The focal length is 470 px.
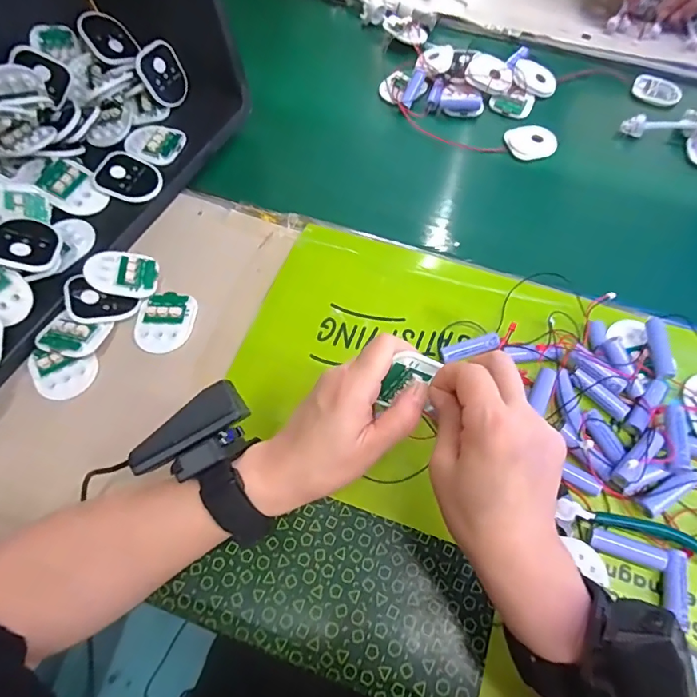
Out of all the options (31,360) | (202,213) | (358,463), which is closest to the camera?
(358,463)

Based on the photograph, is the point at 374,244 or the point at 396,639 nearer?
the point at 396,639

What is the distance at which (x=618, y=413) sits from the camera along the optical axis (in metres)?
0.36

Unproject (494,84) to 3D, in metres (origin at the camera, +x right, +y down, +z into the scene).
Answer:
(0.183, -0.331, 0.575)

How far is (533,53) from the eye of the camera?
0.64 metres

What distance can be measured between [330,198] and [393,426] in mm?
446

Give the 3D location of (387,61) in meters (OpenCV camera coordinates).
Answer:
(0.056, -0.405, 0.656)

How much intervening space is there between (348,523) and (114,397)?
0.715ft

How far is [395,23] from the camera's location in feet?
2.07

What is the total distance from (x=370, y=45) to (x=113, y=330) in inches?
21.54

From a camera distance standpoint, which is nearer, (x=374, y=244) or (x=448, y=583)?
(x=448, y=583)

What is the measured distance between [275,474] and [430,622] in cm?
14.6

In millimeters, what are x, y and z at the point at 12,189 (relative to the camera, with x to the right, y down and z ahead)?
(-298, -142, 434)

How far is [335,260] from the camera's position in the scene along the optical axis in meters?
0.45

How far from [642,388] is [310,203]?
0.45m

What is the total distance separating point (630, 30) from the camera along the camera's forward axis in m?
0.65

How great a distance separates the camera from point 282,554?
34.0 centimetres

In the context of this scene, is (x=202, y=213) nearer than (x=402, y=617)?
No

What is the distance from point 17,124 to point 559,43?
66.8cm

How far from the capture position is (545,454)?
0.26m

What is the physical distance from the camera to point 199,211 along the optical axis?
485 mm

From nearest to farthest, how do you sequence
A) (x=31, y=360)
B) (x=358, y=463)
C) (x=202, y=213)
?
1. (x=358, y=463)
2. (x=31, y=360)
3. (x=202, y=213)

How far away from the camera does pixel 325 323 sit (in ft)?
1.39
